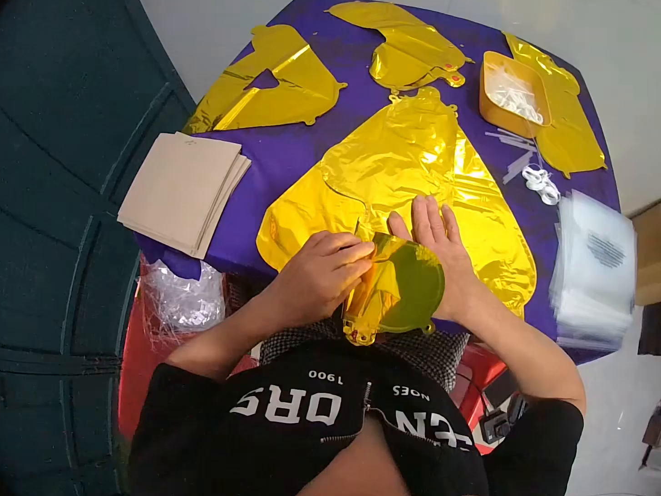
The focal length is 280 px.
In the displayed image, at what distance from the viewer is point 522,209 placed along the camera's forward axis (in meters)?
0.359

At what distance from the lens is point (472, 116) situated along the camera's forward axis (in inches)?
16.24

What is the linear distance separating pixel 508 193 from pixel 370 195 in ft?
0.733

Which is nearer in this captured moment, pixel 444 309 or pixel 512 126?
pixel 444 309

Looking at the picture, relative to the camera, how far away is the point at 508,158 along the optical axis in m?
0.386

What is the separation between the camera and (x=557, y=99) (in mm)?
410

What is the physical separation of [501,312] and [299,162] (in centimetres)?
34.7

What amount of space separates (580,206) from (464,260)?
282 mm

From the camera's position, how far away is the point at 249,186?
40.1 cm

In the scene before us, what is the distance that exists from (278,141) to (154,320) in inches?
31.84

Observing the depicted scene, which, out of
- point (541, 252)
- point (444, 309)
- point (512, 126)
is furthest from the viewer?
point (512, 126)

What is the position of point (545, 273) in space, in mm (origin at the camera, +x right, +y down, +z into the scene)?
(323, 41, 328)

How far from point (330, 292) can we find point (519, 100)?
0.484 metres

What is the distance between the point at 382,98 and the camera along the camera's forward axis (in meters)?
0.432

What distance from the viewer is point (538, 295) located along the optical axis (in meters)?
0.322

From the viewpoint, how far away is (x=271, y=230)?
37.8 cm

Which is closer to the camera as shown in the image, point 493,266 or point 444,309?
point 444,309

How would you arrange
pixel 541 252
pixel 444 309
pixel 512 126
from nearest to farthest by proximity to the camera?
pixel 444 309
pixel 541 252
pixel 512 126

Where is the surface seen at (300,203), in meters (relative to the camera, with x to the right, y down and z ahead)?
(-0.042, -0.062, 0.389)

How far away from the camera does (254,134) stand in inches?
17.00

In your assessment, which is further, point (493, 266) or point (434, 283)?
point (493, 266)

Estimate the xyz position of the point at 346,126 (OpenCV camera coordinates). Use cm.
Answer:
(2.3, -19.7, 42.1)

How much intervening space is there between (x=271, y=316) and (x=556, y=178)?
509 millimetres
